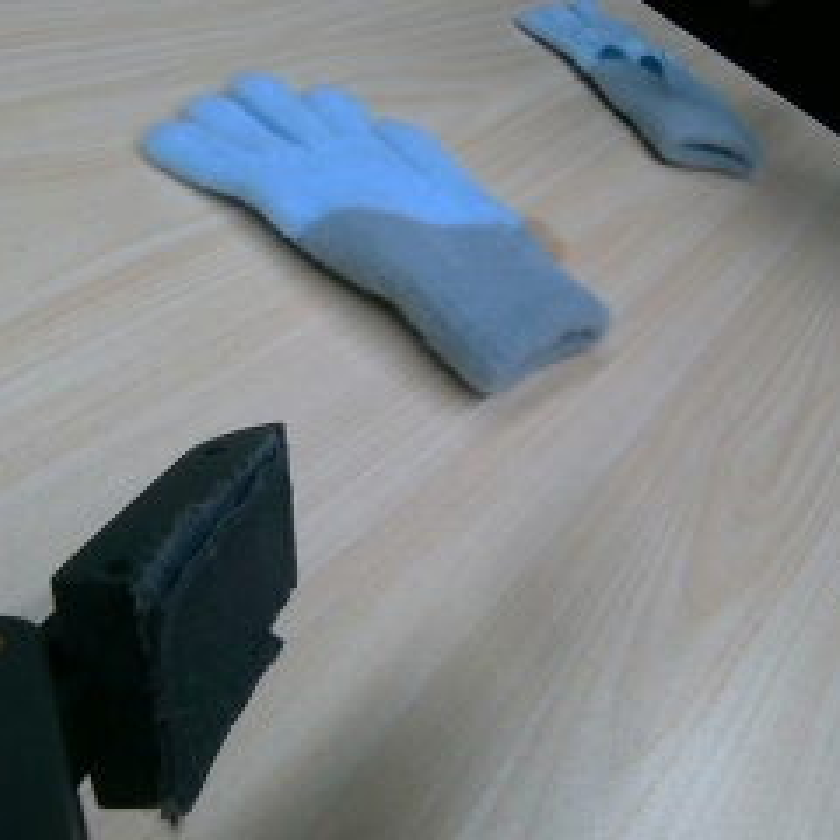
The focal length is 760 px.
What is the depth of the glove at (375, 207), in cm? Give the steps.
Physical size ~ 13.2 cm
Opposite edges: (216, 96), (580, 351)
Size in pixels = sqrt((580 - 216)**2 + (351 - 96)**2) = 444 px
Depth = focal length * physical size / size in pixels = 760 * 13.2 / 444 = 22.6 cm
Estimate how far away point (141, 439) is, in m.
0.151
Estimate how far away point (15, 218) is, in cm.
17.4
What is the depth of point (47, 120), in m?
0.198
